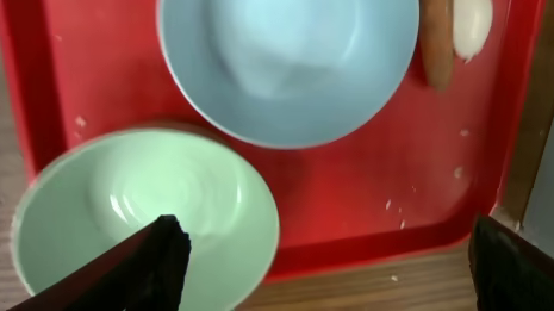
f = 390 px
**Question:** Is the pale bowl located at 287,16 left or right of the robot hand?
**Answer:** That's left.

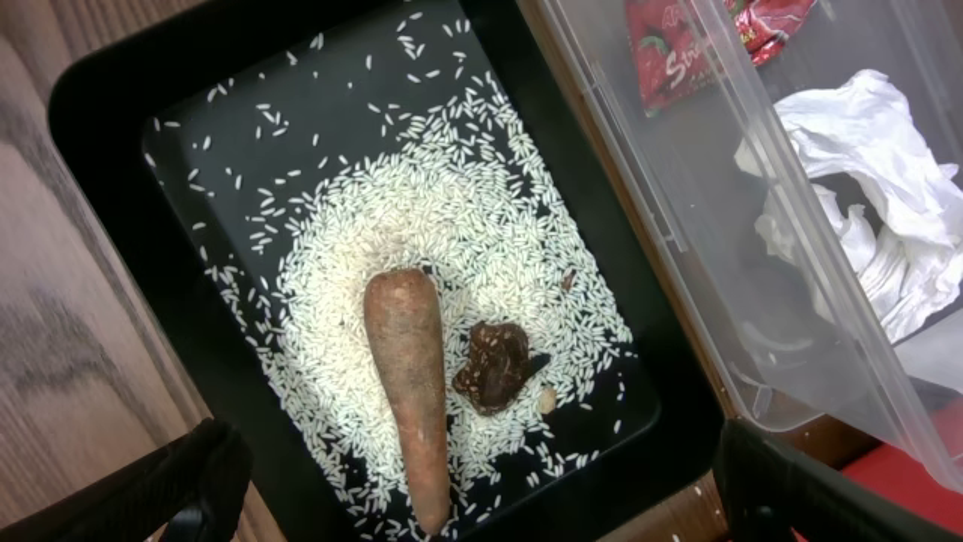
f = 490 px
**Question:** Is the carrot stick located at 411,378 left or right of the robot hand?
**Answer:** That's left.

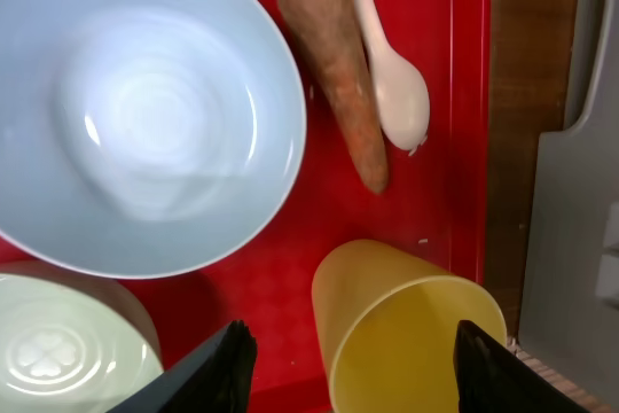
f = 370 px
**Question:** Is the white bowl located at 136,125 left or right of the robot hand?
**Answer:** That's left.

